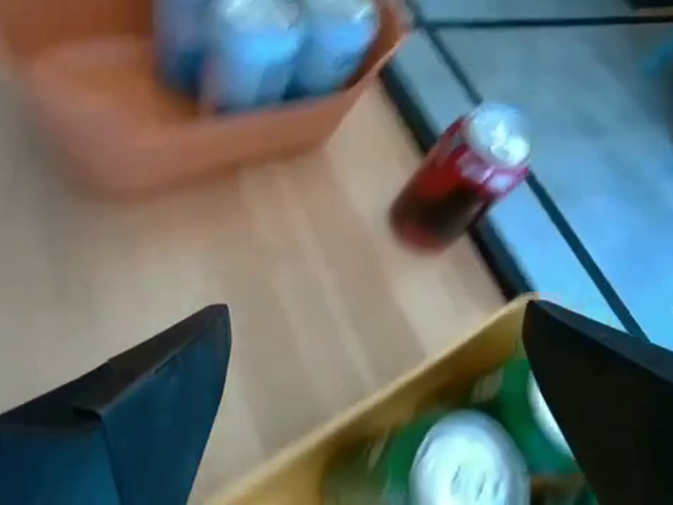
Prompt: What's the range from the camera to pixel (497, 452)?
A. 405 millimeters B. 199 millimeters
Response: B

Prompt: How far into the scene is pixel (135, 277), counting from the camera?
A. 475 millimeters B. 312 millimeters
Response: B

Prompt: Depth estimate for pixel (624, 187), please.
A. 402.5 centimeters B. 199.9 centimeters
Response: B

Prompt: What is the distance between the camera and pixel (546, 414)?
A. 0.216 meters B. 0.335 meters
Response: A

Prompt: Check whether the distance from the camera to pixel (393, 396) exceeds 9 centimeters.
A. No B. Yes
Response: B

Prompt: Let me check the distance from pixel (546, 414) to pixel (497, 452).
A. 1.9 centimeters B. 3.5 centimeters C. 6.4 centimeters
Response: B

